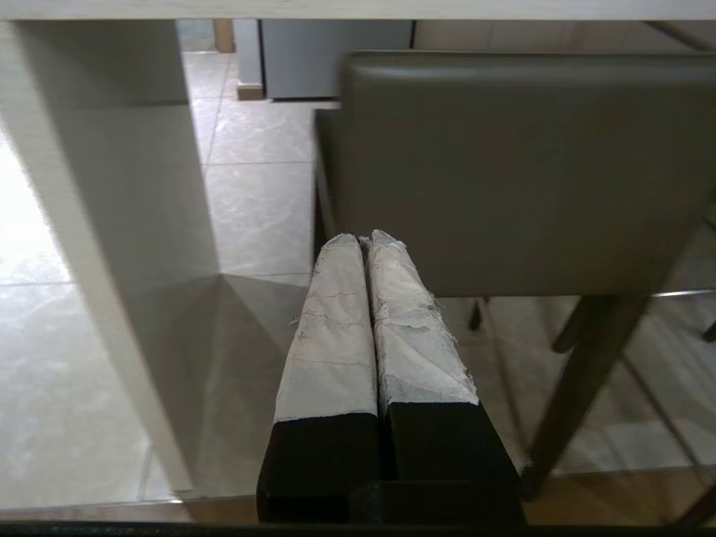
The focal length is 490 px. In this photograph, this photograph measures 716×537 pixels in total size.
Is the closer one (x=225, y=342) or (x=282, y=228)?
(x=225, y=342)

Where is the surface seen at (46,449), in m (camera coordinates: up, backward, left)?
(-0.362, -0.917, 0.622)

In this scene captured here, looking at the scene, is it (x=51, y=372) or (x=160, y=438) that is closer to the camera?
(x=160, y=438)

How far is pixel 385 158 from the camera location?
0.427 m

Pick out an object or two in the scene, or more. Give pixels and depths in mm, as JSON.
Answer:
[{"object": "grey side panel", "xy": [123, 222], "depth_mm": 565}]

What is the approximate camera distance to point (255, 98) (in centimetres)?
218.8

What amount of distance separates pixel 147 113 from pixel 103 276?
0.911 feet

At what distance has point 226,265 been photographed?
136.0cm

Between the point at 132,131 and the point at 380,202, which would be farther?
the point at 132,131

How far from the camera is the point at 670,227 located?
526 mm

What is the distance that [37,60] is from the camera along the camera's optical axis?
37.3 cm

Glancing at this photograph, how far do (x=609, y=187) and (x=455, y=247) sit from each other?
151mm

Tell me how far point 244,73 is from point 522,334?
1602mm

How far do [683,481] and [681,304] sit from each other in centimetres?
53.9

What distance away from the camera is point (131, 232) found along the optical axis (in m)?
0.595

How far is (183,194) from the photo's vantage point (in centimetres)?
89.1

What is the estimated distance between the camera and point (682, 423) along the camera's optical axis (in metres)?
1.097

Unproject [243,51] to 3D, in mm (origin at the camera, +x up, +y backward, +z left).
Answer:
(917, -2034, 488)
